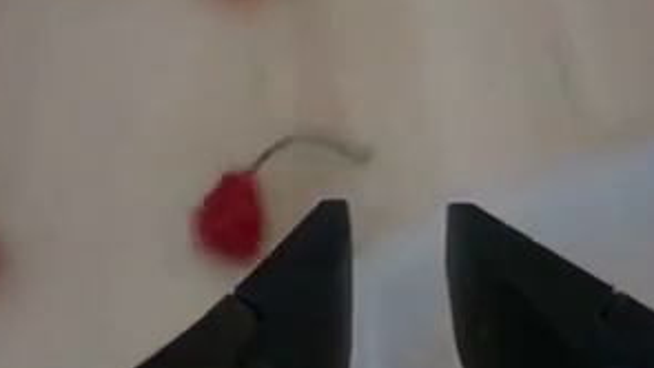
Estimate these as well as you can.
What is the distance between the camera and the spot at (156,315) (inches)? 8.3 inches
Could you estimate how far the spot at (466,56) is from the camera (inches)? 9.5 inches
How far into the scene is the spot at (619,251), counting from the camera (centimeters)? 20.7 centimeters
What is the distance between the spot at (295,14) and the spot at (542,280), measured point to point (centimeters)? 19.3 centimeters
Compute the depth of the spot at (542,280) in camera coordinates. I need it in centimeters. 7.9 centimeters
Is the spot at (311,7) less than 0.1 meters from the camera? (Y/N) N
